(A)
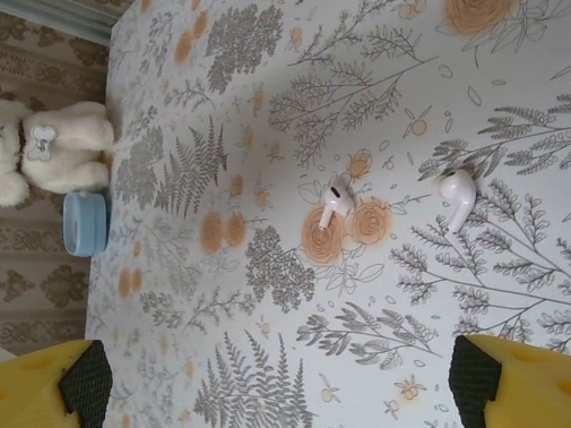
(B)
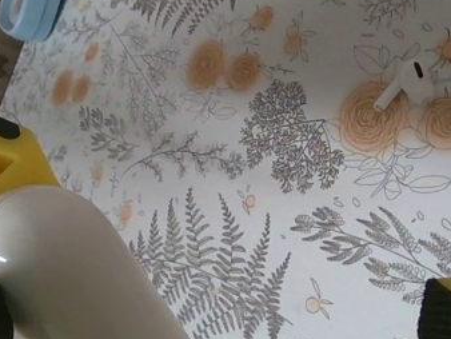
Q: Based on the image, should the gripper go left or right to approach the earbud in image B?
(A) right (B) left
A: (A)
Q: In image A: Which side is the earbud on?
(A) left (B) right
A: (B)
